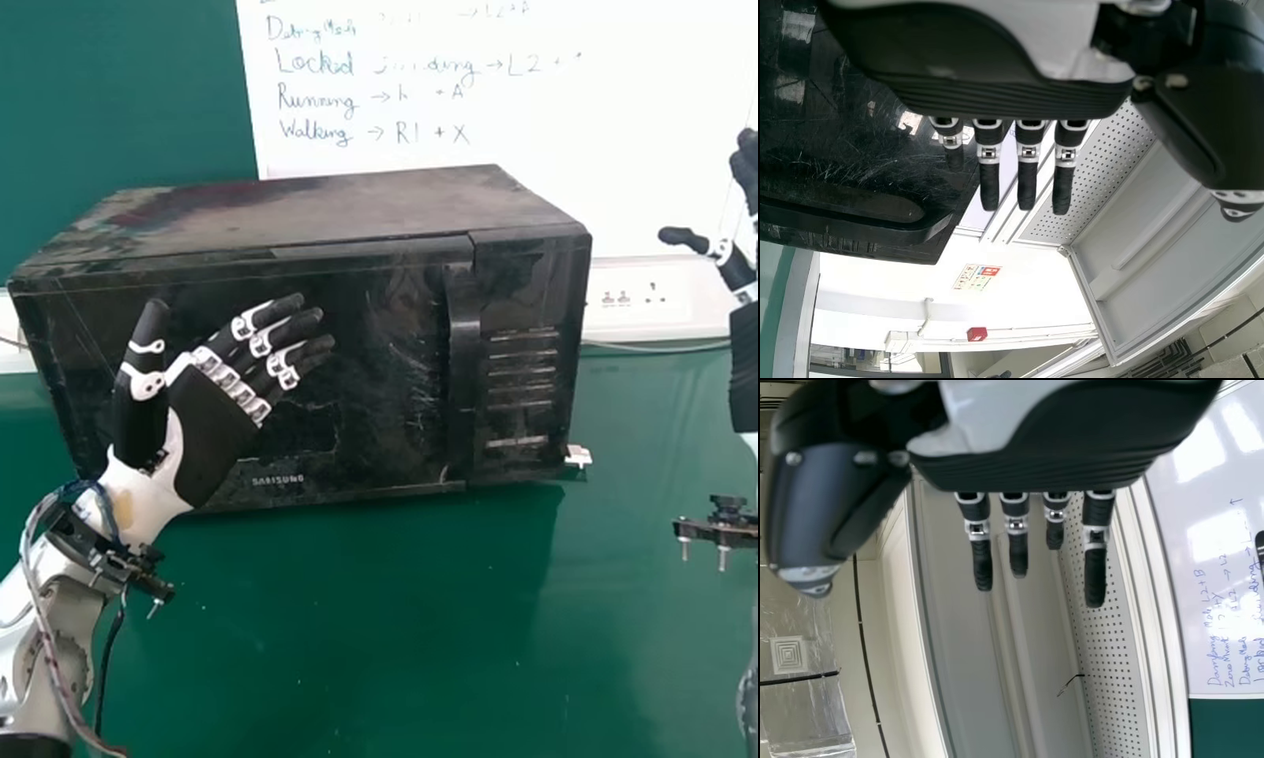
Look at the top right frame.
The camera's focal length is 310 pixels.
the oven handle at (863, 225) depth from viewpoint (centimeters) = 25
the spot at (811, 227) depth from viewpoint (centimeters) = 25
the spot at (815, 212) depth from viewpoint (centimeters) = 23
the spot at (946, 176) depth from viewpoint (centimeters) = 27
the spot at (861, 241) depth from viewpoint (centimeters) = 28
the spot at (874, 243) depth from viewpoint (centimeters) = 29
